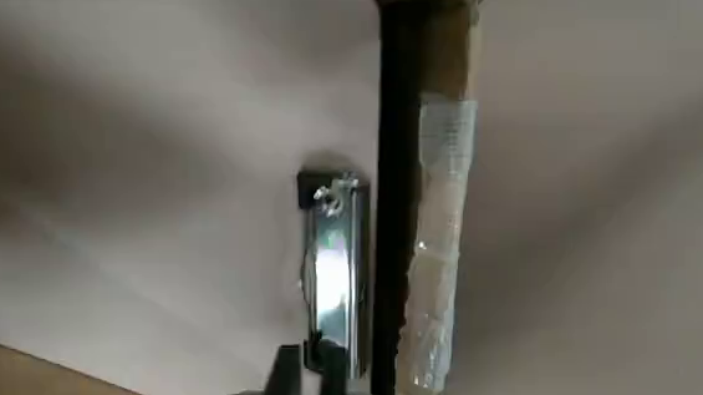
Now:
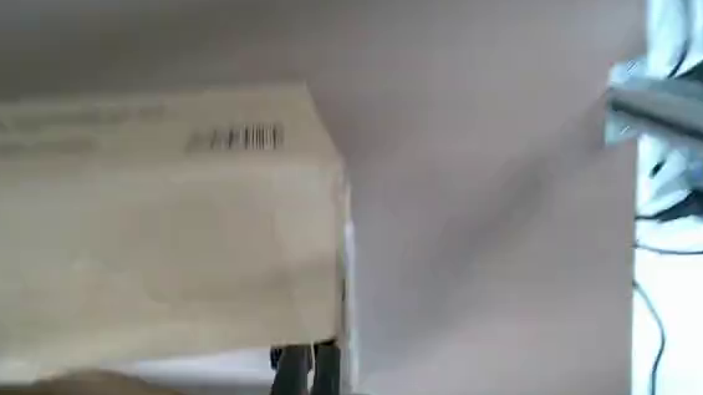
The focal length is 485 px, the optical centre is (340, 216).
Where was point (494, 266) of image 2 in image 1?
[576, 275]
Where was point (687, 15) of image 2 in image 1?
out of view
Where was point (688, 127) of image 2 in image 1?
out of view
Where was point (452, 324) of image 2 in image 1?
[513, 347]
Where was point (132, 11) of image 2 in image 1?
out of view
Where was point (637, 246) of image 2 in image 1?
out of view
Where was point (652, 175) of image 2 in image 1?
out of view
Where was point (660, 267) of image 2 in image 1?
out of view
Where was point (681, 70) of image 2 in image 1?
out of view
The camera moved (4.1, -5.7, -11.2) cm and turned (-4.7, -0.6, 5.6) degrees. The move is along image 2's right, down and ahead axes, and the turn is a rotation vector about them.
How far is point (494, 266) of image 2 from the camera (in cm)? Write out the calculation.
Same point in image 1: (576, 275)
Lens distortion: small
Without the rotation = (576, 275) rotated by (4.7, 0.6, -5.6) degrees = (584, 212)
Shift in x = 584 - 494 = 90 px
Pixels from centre = 584 - 340 = 244 px
Depth = (focal length * move right - pixels from centre * move ahead) / shift = (485 * 4.1 - 244 * (-11.2)) / 90 = (1988.5 - (-2732.8)) / 90 = 4721.3 / 90 = 52.5 cm
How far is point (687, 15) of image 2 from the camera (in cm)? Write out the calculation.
Same point in image 1: out of view, so can't triangulate
Estimated depth ≈ 44.1 cm
